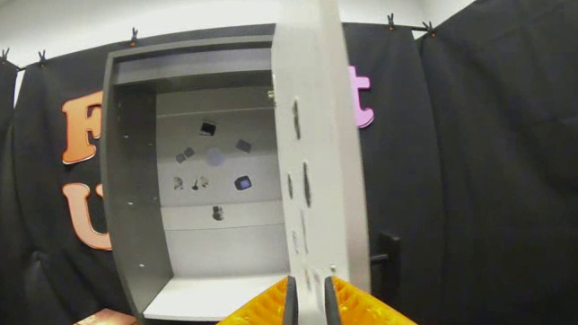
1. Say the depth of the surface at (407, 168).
about 99.6 centimeters
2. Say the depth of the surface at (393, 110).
about 102.4 centimeters
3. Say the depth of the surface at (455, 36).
about 92.8 centimeters
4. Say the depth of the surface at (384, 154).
about 100.2 centimeters
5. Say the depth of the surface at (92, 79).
about 95.2 centimeters
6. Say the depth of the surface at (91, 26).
about 103.7 centimeters
